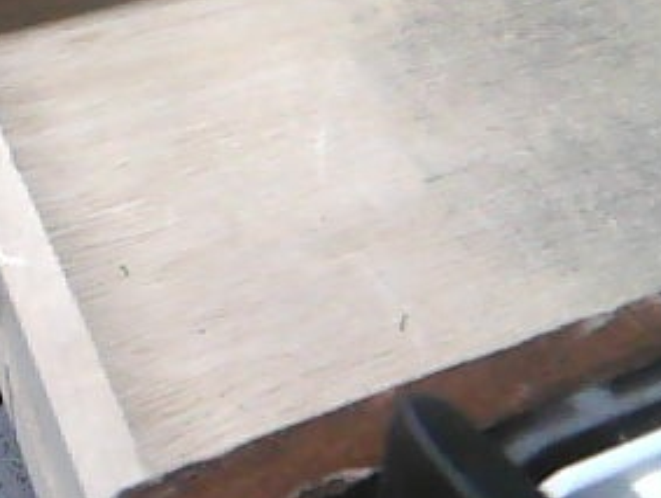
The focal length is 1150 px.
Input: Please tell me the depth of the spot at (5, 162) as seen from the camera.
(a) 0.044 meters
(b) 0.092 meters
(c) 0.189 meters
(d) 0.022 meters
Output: c
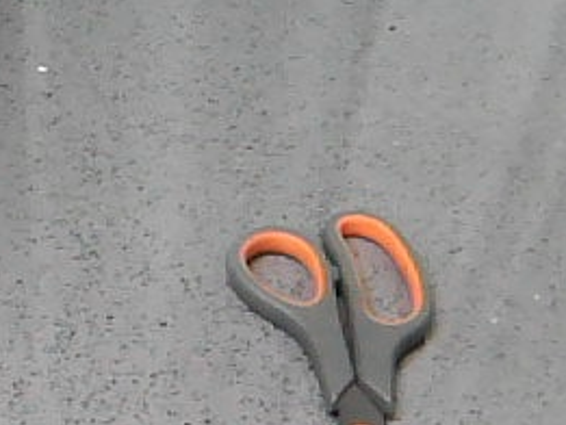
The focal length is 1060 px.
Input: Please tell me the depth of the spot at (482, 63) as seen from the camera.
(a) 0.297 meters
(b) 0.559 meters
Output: b
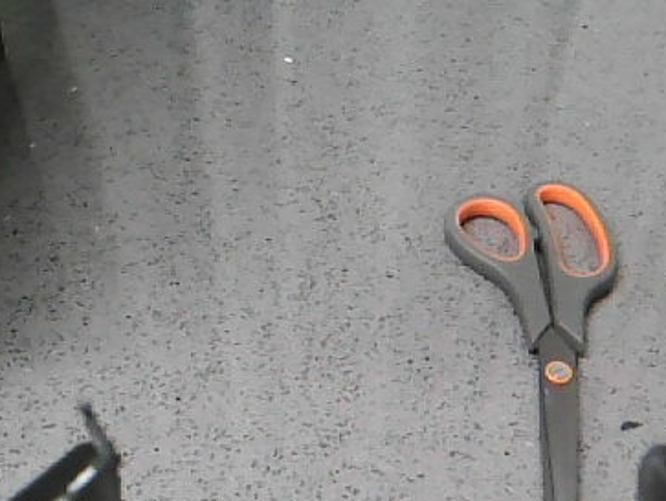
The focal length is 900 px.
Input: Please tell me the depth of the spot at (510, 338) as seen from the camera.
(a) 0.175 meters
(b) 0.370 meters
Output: b
